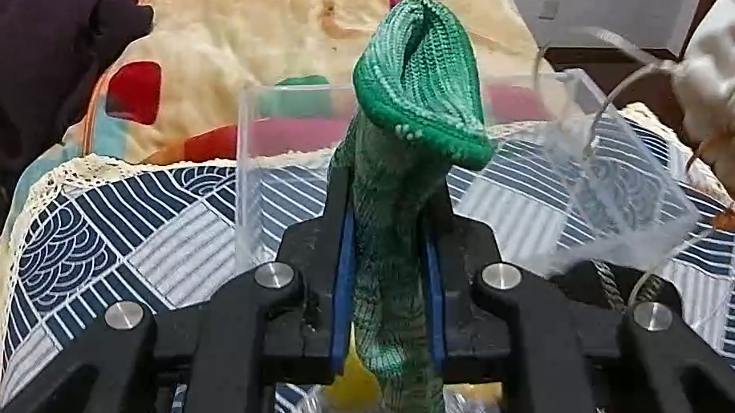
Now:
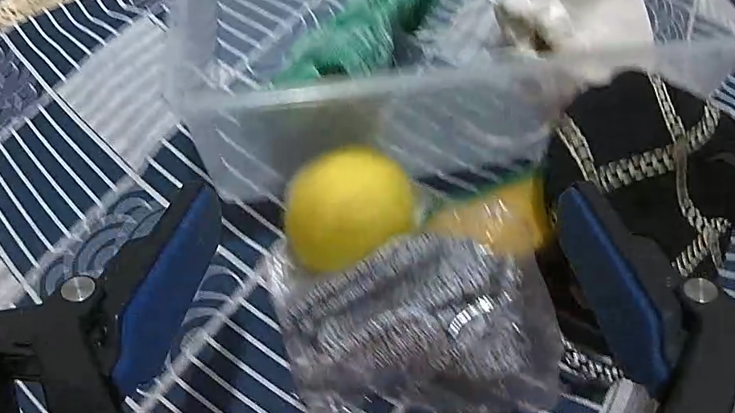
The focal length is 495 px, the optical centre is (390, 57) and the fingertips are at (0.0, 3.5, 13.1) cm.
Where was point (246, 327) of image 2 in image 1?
out of view
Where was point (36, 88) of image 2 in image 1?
[107, 252]
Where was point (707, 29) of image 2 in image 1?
[671, 205]
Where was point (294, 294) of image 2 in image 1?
out of view
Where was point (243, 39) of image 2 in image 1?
[282, 227]
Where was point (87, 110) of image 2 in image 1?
[155, 277]
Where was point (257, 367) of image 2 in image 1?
out of view
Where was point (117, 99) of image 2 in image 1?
[181, 271]
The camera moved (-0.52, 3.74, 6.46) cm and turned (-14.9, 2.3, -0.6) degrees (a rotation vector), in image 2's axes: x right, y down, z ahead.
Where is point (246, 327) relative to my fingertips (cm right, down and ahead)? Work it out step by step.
Match in image 1: out of view, so can't triangulate
Depth by eye ≈ 15.7 cm
Right of the camera ≈ -5.3 cm
Down from the camera ≈ 10.0 cm
From the fingertips = (right, down, depth) − fingertips = (-5.3, 10.0, 15.7) − (0.0, 3.5, 13.1) = (-5.3, 6.5, 2.6) cm
Would closing now pinch that exact spot? no
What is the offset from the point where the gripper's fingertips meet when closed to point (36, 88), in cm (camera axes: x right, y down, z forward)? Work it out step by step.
Match in image 1: (107, 252)
Lens distortion: too large to triangulate
Depth by eye ≈ 21.5 cm
Right of the camera ≈ -19.0 cm
Down from the camera ≈ 1.7 cm
From the fingertips = (right, down, depth) − fingertips = (-19.0, 1.7, 21.5) − (0.0, 3.5, 13.1) = (-19.0, -1.8, 8.4) cm
Would closing now pinch that exact spot? no
